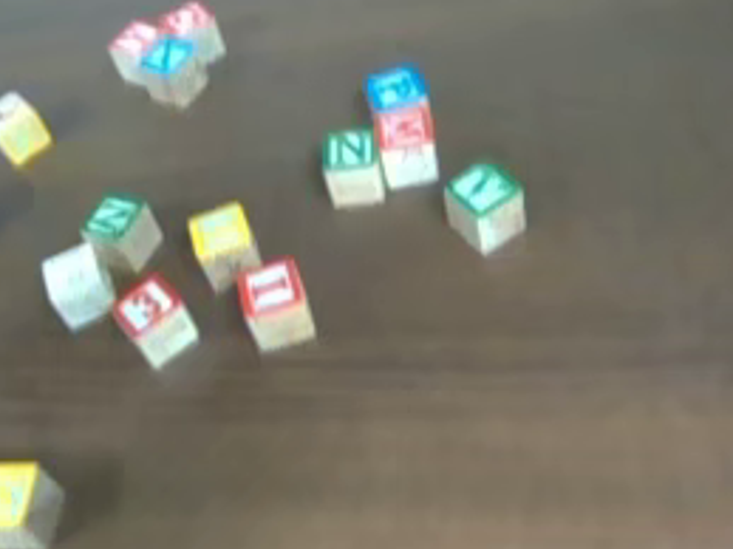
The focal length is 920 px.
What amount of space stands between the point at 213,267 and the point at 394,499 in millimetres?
157

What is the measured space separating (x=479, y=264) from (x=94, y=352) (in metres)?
0.213

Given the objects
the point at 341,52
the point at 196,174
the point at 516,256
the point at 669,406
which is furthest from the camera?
the point at 341,52

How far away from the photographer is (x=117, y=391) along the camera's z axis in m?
0.478

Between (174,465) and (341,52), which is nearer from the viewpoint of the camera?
(174,465)

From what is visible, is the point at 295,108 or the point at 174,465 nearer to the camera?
the point at 174,465

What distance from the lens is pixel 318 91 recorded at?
1.944ft

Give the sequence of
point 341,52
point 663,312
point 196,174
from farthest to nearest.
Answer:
point 341,52, point 196,174, point 663,312

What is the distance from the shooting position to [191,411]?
464 mm

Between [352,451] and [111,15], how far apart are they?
0.425 metres

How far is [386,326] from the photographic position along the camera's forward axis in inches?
18.64

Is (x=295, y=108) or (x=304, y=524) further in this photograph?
(x=295, y=108)

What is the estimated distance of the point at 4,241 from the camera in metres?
0.560

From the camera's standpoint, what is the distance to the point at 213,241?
0.488 m

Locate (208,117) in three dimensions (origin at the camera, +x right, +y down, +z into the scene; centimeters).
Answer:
(-10.6, -10.4, 59.7)

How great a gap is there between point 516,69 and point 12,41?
393mm

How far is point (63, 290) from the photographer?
487 mm

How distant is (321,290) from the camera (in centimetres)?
49.5

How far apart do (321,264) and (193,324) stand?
3.01 inches

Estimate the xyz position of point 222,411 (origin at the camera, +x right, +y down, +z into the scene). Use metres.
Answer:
(-0.073, 0.068, 0.461)

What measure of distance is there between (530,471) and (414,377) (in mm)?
72

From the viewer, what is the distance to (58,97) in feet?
2.095

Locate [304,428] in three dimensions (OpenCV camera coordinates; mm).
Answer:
(-31, 74, 446)
